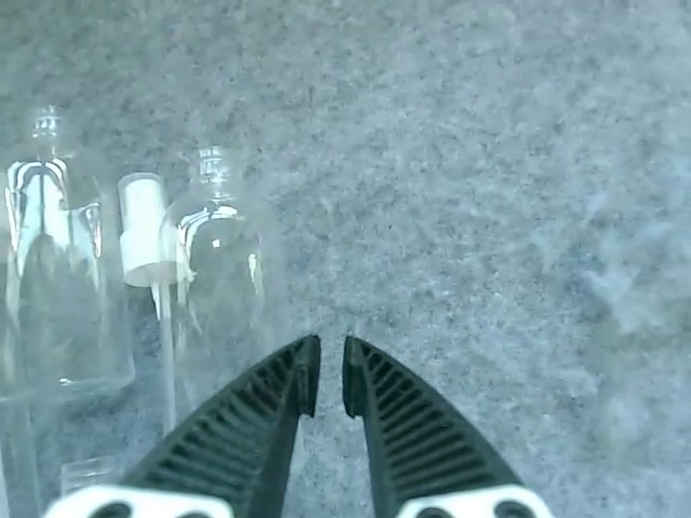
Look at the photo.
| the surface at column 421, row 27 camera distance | 8.1in. |
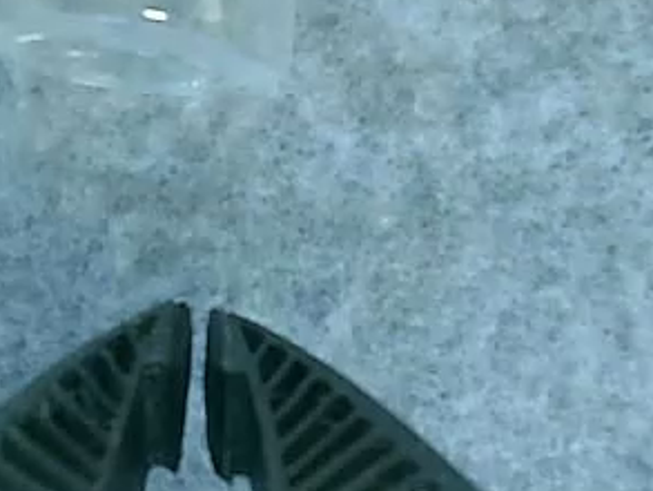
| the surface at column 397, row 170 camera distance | 5.5in. |
